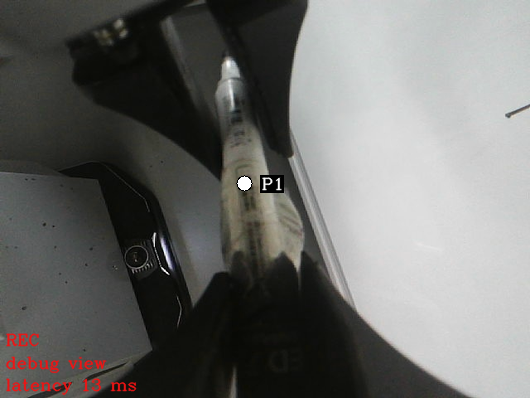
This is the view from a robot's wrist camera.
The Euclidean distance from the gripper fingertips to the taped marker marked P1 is 3.8 centimetres.
